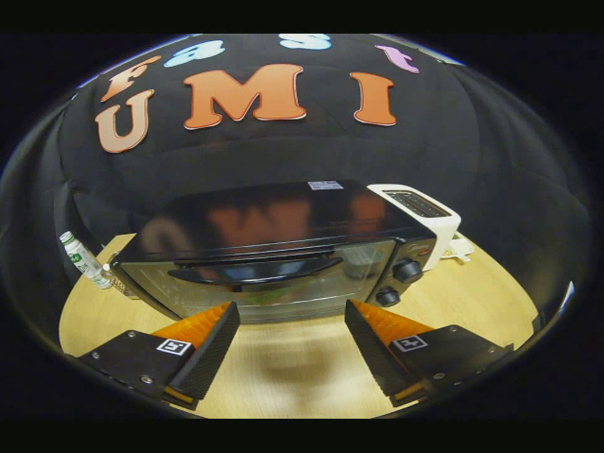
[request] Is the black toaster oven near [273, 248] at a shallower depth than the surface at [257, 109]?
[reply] Yes
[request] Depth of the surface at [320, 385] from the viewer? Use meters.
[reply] It's 0.183 meters away.
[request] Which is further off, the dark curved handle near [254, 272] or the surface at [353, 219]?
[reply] The surface at [353, 219] is further.
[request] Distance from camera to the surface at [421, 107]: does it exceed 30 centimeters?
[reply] Yes
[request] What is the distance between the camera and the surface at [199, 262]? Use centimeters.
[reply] The surface at [199, 262] sits about 16.1 centimeters away.
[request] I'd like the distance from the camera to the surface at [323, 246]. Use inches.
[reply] 7.0 inches.
